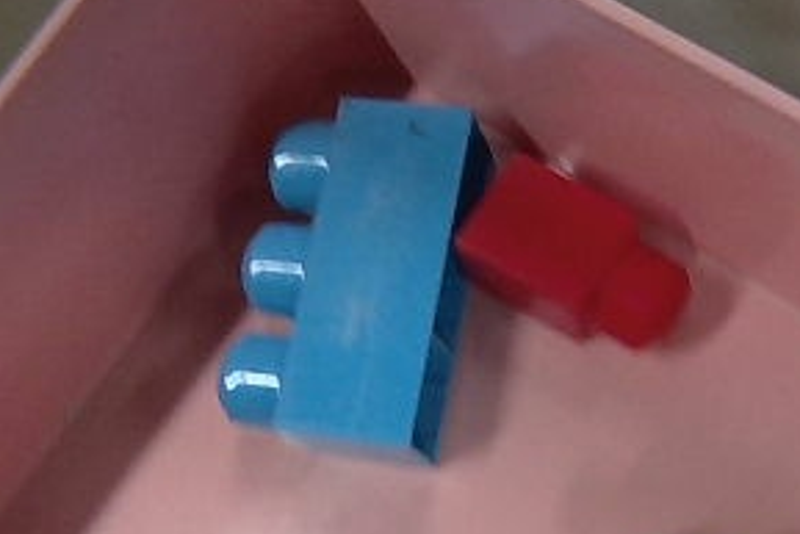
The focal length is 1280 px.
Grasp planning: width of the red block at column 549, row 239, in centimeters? 4
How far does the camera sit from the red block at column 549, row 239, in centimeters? 33
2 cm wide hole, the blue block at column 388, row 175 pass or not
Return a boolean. False
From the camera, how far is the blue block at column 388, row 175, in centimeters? 34
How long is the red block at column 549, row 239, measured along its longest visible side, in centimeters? 6
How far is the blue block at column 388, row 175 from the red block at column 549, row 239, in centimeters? 5
